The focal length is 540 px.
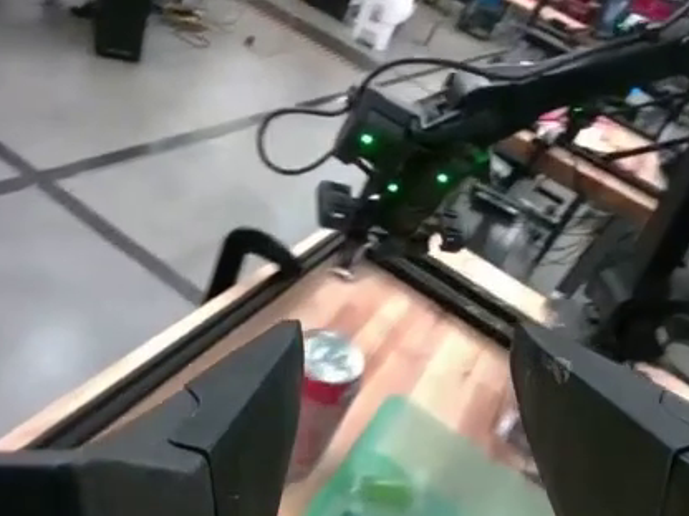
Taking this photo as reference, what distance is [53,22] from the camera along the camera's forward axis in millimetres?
3158

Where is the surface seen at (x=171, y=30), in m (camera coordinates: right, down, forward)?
(-1.196, -1.579, 3.741)

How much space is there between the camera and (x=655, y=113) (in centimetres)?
232.6

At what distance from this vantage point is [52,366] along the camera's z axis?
1421mm

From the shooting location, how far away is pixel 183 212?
217.3 centimetres

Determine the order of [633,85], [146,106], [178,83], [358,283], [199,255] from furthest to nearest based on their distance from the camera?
[178,83], [146,106], [199,255], [358,283], [633,85]

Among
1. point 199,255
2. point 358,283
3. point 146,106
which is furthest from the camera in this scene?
point 146,106

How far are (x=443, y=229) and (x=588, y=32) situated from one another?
2.866 metres

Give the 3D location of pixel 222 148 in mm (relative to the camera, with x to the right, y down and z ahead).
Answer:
(-613, -557, 2737)

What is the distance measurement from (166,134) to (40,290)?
1237 mm

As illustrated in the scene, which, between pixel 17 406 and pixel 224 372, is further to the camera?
pixel 17 406

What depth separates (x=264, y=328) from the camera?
57.5cm

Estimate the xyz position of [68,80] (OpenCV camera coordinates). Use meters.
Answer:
(-1.375, -0.889, 2.709)

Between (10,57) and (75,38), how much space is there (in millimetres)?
515

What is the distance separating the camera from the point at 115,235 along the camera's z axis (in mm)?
1912

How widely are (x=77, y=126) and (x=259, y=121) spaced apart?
1.018m

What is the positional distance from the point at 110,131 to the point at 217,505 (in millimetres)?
2685

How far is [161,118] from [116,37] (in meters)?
0.738

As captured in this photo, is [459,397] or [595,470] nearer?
[595,470]

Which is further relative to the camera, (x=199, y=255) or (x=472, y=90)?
(x=199, y=255)

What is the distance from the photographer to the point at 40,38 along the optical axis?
9.691ft

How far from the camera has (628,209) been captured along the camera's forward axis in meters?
1.485

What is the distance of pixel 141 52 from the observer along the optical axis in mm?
3187
